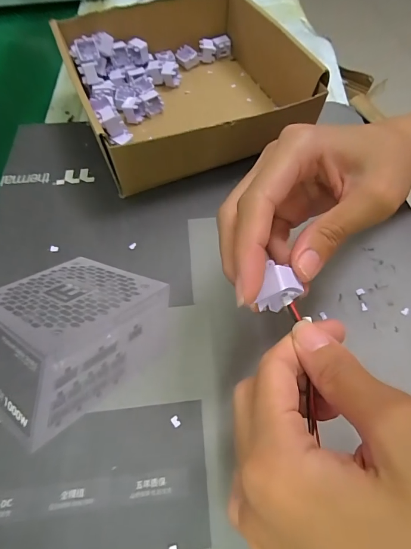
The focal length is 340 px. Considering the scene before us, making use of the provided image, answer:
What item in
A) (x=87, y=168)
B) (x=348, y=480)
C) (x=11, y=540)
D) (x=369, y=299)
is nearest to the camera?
(x=348, y=480)

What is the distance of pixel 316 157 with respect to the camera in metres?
0.16

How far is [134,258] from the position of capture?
0.27m

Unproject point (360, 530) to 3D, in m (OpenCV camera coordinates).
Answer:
(0.041, 0.066, 0.096)

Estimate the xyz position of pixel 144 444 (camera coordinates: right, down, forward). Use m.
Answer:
(-0.036, 0.099, 0.218)

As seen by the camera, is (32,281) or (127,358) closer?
(127,358)

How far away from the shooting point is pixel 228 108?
1.187 ft

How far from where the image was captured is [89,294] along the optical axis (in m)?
0.26

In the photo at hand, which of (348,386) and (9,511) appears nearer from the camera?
(348,386)

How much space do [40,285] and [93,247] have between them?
0.155 feet

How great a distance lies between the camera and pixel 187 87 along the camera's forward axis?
378 millimetres

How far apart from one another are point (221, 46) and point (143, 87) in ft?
0.38

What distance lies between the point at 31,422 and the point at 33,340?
2.00 inches

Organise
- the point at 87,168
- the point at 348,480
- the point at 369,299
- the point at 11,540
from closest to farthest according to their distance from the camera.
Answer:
the point at 348,480 < the point at 11,540 < the point at 369,299 < the point at 87,168

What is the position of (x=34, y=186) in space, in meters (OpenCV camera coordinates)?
(-0.156, -0.082, 0.316)

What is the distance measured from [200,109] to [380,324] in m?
0.28

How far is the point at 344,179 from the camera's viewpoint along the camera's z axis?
0.567ft

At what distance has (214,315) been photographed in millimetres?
250

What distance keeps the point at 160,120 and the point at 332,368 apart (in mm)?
313

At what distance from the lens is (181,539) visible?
0.644 feet

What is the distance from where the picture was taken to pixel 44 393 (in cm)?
22.9

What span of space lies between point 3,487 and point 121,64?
38.7 cm

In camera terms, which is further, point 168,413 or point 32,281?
point 32,281
